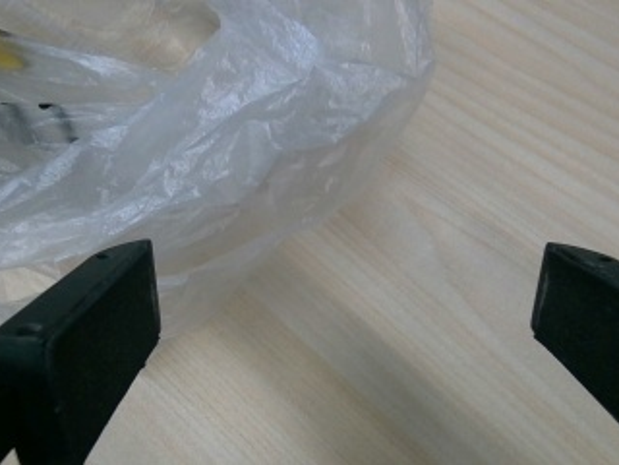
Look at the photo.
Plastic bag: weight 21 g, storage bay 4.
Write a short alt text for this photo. A crumpled translucent plastic bag lies on a pale wood-grain surface, with dark gripper fingers at either side.
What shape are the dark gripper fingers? They are blocky and roughly rectangular, with slightly rounded corners.
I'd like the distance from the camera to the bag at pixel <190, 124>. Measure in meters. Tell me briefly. From where the picture was taken, the bag at pixel <190, 124> is about 0.12 metres away.
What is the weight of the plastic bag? 21 g
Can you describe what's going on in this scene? A gripper with two dark fingers is held open over a light surface with a wood-grain pattern. A thin, wrinkled, see-through plastic bag fills much of the upper left, and hints of something yellow and something dark show at the left edge.
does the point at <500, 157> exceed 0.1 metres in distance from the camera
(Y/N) Y
